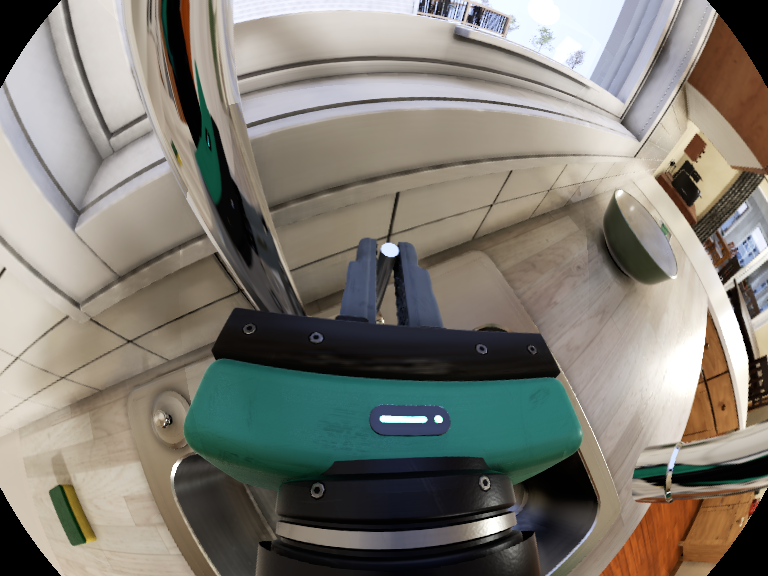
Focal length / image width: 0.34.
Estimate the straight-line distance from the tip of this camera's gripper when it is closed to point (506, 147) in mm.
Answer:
157

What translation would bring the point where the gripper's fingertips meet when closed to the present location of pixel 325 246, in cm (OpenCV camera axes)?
(-5.1, -1.4, 5.4)

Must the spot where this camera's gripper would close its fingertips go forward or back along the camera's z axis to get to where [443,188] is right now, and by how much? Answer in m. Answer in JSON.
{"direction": "forward", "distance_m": 0.062}

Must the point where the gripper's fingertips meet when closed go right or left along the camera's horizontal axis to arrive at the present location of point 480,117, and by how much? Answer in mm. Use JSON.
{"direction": "right", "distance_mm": 69}

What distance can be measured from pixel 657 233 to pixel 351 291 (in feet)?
2.40

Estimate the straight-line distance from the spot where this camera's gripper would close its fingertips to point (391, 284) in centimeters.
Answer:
14.8

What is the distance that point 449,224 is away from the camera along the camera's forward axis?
0.953 ft

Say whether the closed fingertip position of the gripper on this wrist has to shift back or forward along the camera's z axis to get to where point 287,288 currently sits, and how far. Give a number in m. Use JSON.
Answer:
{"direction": "back", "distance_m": 0.053}

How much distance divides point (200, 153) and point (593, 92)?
544 millimetres

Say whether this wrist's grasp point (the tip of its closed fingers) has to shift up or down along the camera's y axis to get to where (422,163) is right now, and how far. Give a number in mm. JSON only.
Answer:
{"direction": "up", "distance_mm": 69}

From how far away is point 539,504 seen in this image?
29.0 centimetres

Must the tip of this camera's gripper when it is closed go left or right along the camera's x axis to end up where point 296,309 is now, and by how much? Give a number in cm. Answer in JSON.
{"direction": "left", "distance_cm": 4.6}

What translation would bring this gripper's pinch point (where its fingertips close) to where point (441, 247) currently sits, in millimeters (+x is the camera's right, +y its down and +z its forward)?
(75, -32, 171)

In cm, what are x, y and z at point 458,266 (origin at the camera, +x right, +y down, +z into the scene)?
(9.9, -2.9, 33.6)

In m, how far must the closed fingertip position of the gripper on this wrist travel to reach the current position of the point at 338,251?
0.08

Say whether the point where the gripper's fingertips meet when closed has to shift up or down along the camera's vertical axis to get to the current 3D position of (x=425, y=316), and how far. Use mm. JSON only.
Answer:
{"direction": "down", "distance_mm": 33}

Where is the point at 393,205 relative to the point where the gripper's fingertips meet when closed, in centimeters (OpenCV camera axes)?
(0.7, -4.9, 5.2)

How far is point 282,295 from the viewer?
0.358 feet

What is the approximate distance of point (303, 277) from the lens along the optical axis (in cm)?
24.0

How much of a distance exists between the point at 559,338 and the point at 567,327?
28 mm
